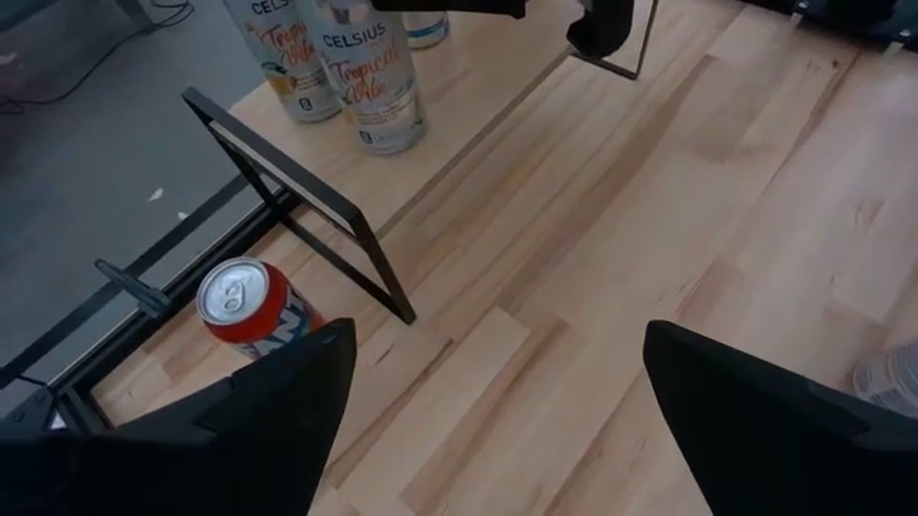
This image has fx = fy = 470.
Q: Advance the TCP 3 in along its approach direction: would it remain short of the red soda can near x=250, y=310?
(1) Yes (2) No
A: 1
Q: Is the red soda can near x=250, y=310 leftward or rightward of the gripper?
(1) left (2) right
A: 1
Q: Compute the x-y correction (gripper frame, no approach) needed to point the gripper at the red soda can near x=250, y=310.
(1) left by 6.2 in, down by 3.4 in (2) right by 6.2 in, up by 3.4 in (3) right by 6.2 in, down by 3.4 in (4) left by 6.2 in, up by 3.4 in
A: 1
